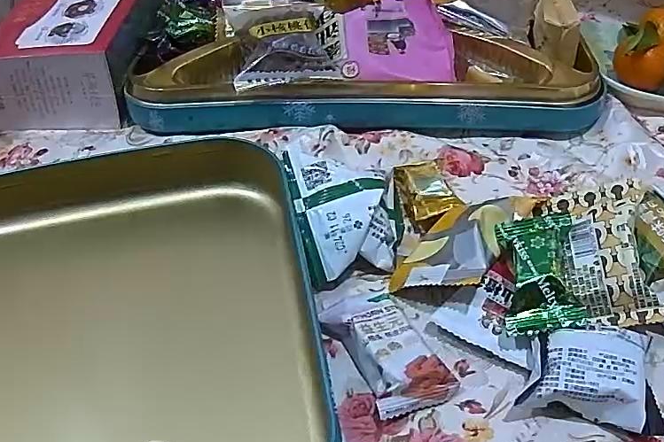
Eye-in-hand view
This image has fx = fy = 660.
- Were the teal tin located at (510,88) exchanged with an item placed at the very middle of the picture, in which direction, left or right, would the item be carried?
- Right
- Would the white hawthorn packet located at (406,376) slide through a gap that the red box located at (56,59) only barely fits through?
- Yes
- Which side should I shove the teal tin located at (510,88) from, right or left, so it slides out of the frame across the more distant side edge?
- Right
